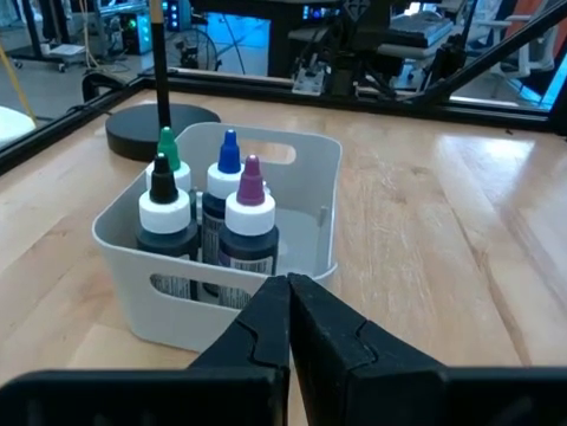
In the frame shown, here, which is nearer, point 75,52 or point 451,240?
point 451,240

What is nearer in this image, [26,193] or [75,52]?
[26,193]

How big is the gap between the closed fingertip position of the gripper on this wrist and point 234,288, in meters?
0.09

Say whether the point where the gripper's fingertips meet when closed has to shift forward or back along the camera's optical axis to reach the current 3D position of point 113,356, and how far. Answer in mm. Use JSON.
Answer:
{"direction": "forward", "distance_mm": 120}

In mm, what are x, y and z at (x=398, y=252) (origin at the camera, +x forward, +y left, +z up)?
(352, -102, -35)

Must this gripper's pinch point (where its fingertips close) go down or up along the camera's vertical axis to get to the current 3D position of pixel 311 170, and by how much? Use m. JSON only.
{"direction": "up", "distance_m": 0.059}

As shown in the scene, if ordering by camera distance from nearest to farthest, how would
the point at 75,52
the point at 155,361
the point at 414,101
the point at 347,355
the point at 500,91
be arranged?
the point at 347,355, the point at 155,361, the point at 414,101, the point at 500,91, the point at 75,52

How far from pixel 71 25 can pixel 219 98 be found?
14.449ft

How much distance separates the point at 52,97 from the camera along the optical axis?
9.905 feet

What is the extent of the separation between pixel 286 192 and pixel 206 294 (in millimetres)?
172

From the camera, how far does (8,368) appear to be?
21.3 centimetres

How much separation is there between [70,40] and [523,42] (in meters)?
4.67

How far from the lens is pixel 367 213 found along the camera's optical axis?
0.40 m

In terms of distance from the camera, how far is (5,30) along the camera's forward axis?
14.494 ft

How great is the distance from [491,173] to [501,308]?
263 mm

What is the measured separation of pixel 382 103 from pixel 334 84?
8.8 cm

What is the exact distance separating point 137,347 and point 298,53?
95.8 centimetres

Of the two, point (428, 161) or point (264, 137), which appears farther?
point (428, 161)

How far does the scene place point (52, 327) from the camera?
0.793 ft

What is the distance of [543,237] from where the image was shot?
1.303 ft

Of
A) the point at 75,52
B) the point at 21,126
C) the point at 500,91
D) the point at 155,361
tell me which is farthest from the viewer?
the point at 75,52

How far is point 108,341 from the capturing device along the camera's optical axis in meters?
0.24

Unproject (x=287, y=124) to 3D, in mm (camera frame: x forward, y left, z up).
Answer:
(602, -5, 137)

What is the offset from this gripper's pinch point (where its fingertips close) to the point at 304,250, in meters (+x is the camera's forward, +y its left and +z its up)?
(0.226, -0.017, -0.012)

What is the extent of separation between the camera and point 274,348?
0.06 m

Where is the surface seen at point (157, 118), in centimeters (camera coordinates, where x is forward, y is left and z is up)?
(50.3, 17.0, 12.7)

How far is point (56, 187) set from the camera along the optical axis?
0.39 meters
